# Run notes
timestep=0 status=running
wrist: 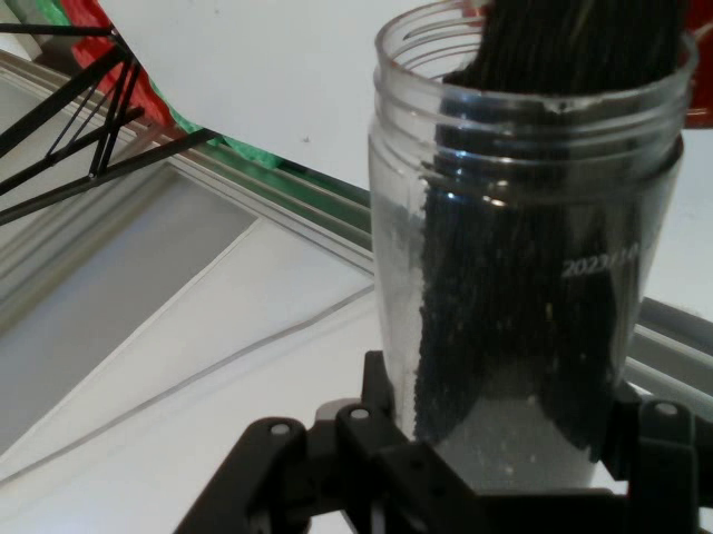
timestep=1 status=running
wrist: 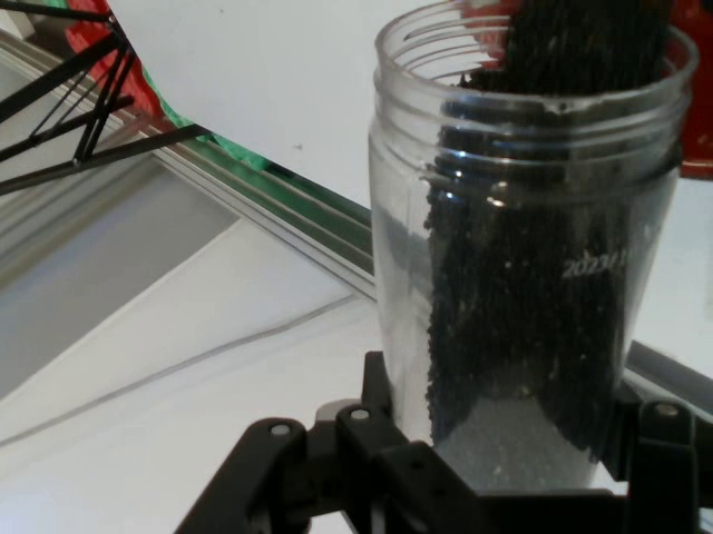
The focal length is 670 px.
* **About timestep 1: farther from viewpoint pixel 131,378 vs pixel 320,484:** Pixel 131,378
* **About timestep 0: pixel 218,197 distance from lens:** 41 inches
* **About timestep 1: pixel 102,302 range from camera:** 36 inches
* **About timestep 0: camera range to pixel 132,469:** 29 inches
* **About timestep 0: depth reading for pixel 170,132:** 43 inches
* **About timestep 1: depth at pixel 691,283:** 13 inches
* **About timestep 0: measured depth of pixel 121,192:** 44 inches
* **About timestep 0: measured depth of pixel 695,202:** 12 inches
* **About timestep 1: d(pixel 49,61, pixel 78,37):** 17 inches
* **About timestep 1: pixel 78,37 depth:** 45 inches
